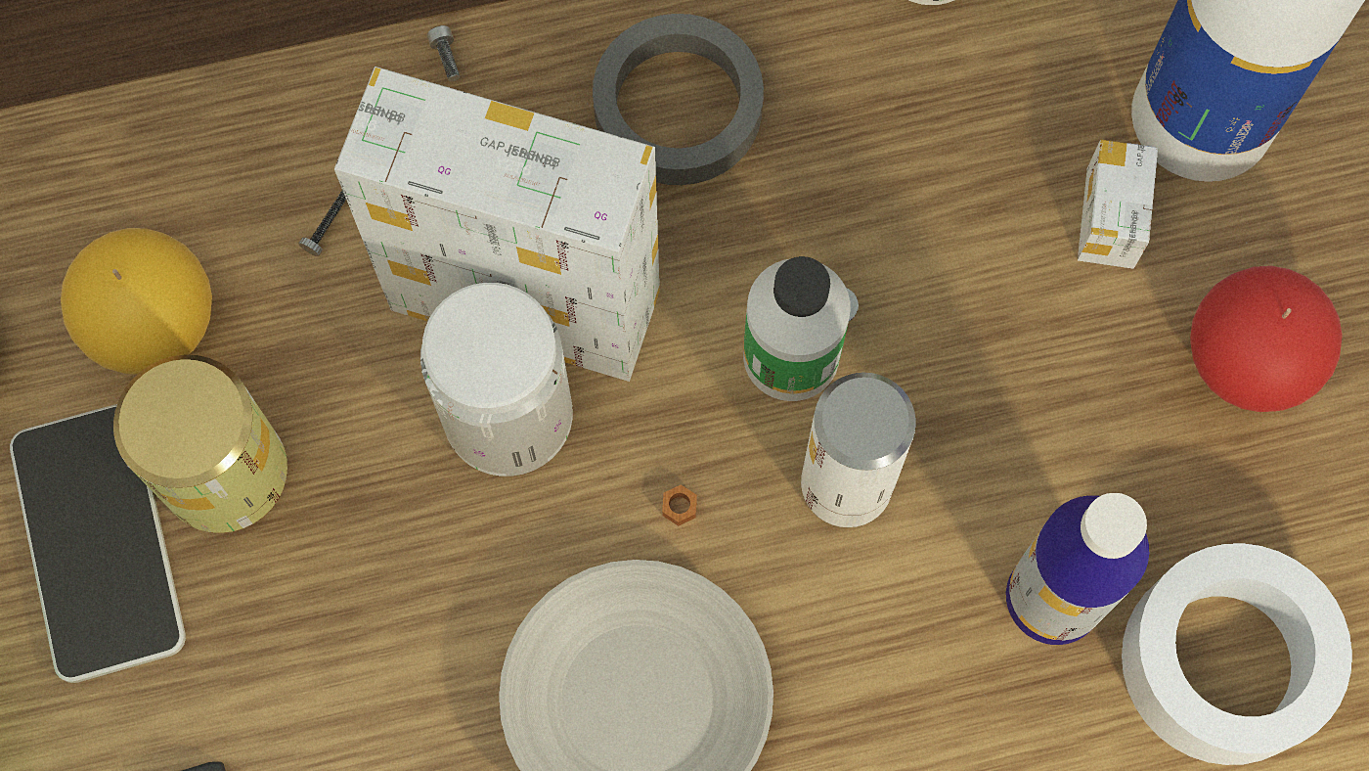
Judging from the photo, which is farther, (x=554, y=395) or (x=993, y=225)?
(x=993, y=225)

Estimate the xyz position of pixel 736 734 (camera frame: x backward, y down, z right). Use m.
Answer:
(-1.142, 0.193, 0.029)

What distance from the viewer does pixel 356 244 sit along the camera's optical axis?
124.6cm

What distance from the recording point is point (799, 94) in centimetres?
127.5

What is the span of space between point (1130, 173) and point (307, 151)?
0.49m

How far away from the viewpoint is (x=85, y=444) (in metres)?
1.20

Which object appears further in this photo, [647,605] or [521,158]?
[647,605]

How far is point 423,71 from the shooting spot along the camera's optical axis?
128.0 centimetres

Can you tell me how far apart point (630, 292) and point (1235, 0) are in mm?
350

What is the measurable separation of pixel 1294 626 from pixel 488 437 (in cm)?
45.9

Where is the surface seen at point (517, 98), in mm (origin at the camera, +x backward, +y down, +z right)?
(-1275, -177, -103)

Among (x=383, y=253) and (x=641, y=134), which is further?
(x=641, y=134)

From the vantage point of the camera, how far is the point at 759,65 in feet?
4.20

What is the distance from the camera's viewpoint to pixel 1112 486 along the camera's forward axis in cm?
120.0

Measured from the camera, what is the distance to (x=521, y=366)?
1082 millimetres

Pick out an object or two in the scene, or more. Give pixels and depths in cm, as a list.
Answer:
- box [506, 212]: 102.4 cm

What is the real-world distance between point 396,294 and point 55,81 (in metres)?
1.26

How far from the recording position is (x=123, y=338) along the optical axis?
1.16 m
